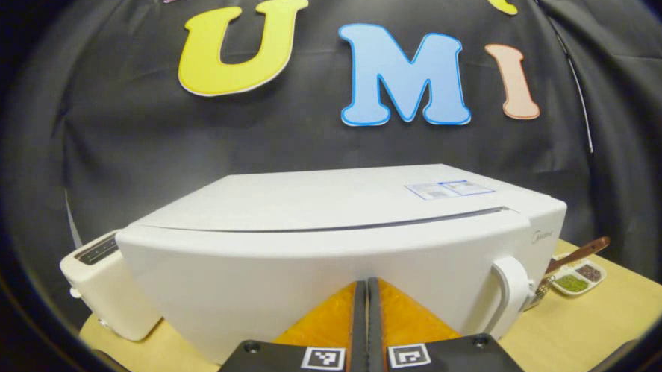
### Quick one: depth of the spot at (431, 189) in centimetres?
25.3 cm

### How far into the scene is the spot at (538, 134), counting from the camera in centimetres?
55.7 cm

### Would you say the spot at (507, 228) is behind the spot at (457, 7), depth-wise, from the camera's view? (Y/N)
N

